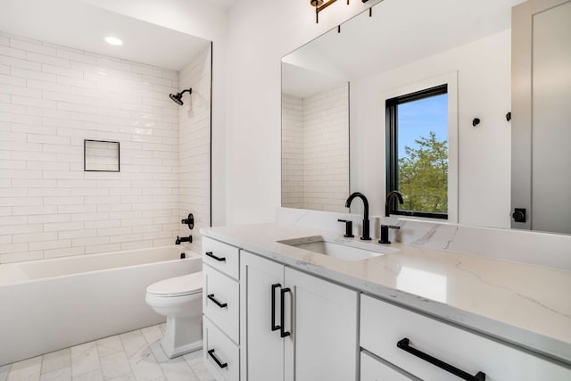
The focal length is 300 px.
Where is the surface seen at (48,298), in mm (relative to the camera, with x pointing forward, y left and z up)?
(2246, 1747, -796)

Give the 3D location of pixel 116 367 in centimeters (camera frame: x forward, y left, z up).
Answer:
(205, 114, -119)

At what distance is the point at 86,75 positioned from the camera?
120 inches

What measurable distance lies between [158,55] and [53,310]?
2480 mm

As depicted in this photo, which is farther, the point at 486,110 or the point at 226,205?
the point at 226,205

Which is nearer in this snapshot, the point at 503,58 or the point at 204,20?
the point at 503,58

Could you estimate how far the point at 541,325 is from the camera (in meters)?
0.57

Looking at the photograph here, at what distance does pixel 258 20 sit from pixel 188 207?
2.00m

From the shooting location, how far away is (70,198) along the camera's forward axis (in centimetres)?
299

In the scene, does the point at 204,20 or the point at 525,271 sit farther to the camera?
the point at 204,20

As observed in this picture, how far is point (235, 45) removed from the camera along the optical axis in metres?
2.76

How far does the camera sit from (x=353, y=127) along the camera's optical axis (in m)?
1.69

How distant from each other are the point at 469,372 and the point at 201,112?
9.80ft

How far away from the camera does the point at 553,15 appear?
98cm

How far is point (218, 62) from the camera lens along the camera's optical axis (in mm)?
2877

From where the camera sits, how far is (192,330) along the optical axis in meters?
2.29

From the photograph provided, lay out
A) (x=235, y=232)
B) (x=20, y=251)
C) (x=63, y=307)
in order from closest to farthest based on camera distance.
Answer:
(x=235, y=232)
(x=63, y=307)
(x=20, y=251)

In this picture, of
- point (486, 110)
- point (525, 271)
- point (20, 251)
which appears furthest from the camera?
point (20, 251)

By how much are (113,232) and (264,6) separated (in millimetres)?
2631

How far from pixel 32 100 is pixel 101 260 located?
1.63 metres

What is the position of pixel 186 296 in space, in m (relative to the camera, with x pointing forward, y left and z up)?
(2.12, 0.69, -0.74)

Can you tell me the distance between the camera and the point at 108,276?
2486 mm

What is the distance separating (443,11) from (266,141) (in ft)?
4.66
